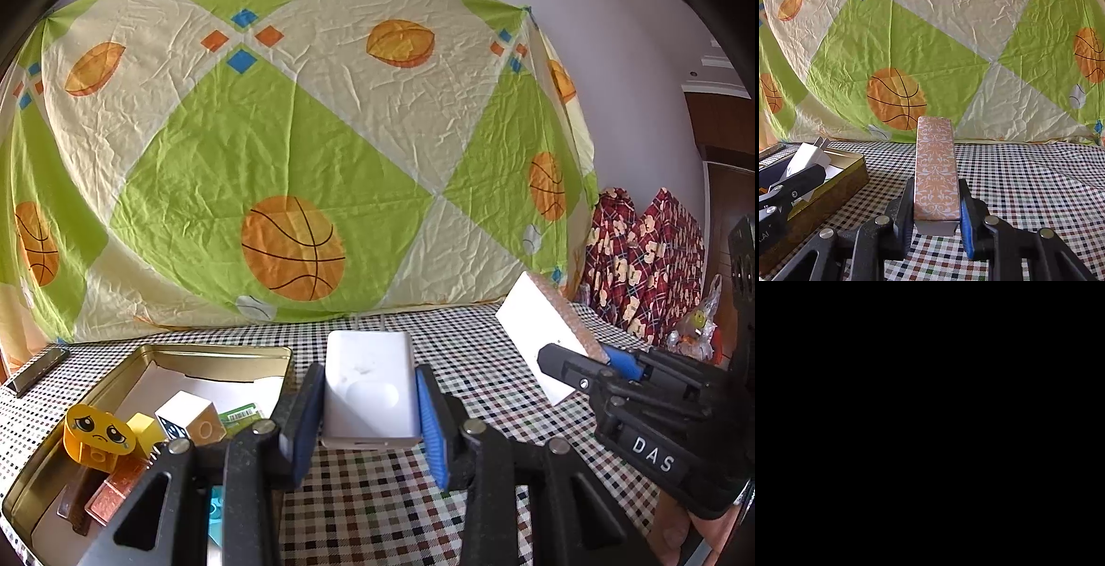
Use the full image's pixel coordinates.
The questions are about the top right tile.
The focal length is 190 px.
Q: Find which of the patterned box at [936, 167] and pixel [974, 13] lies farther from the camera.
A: As for the patterned box at [936, 167] and pixel [974, 13], the farther away is pixel [974, 13].
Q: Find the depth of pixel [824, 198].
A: Pixel [824, 198] has a depth from the camera of 8.8 inches.
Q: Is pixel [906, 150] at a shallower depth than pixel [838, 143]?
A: yep
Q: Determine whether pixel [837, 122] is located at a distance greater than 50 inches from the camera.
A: nope
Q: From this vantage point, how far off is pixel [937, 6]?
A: The distance from the camera to pixel [937, 6] is 13.9 inches.
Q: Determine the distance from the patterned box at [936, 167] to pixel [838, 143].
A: The segment joining the patterned box at [936, 167] and pixel [838, 143] has a length of 20.2 inches.
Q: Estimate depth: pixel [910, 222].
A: From the lens, pixel [910, 222] is about 3.3 inches away.
